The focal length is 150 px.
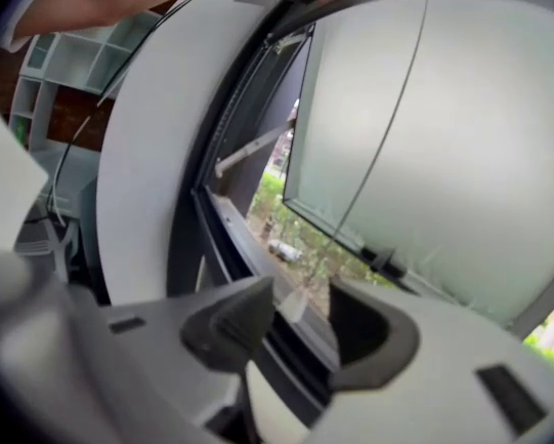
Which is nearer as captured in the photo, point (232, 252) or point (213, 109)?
point (232, 252)

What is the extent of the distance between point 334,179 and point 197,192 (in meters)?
0.385

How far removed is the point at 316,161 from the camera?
1.505ft

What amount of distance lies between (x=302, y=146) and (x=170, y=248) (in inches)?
22.82

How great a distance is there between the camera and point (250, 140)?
0.434m

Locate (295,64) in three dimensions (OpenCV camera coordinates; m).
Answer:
(0.044, -0.511, 0.350)

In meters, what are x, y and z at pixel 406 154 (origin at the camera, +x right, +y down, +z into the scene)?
(0.268, -0.137, 0.236)

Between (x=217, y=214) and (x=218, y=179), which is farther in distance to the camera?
(x=218, y=179)

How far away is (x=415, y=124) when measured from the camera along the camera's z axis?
0.659 feet

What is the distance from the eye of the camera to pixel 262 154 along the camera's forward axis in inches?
20.37

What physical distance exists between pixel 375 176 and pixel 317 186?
19.7 cm

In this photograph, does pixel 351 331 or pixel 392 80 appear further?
pixel 392 80

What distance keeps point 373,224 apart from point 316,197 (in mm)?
208

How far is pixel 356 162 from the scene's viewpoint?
34.0 centimetres

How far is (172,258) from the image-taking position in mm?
508

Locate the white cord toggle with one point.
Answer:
(291,303)

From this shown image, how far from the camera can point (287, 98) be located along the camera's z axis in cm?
41.7

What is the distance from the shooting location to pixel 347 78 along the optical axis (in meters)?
0.285
